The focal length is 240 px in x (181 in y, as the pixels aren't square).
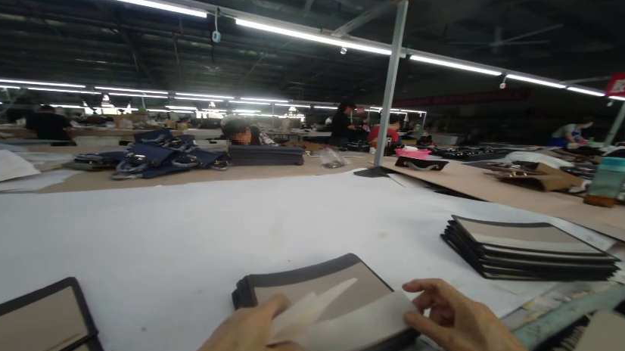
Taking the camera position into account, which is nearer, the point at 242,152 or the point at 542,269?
the point at 542,269

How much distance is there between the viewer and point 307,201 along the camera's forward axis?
2.481 ft

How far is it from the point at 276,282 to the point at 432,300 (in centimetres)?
20.1

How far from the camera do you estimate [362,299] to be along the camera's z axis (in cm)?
32.0

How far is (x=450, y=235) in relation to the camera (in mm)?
555

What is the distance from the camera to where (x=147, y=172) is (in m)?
0.997

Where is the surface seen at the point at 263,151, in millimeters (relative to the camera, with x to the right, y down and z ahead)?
(-309, -200, 1450)

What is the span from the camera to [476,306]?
0.819ft

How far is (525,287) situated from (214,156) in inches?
51.35

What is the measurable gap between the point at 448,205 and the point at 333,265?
1.758ft

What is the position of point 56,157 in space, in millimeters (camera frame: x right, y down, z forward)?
(-1256, -119, 1088)

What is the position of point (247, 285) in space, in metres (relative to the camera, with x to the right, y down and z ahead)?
(-0.093, 0.208, 0.345)

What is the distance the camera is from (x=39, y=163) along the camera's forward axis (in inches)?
37.27

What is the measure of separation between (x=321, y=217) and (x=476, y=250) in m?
0.339

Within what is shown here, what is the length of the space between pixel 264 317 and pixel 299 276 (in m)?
0.132

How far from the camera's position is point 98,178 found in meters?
0.928

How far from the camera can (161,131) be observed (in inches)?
50.16

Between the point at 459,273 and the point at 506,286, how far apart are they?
64mm

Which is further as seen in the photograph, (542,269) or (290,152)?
(290,152)

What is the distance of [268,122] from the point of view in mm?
5933
